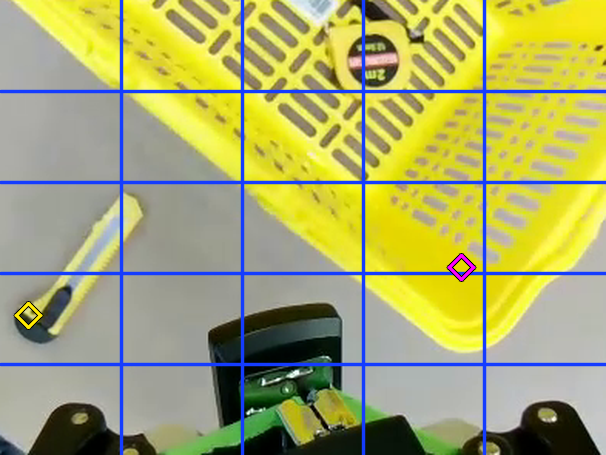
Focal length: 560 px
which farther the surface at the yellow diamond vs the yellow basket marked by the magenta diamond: The surface at the yellow diamond.
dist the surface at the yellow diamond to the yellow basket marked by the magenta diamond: 32.0 cm.
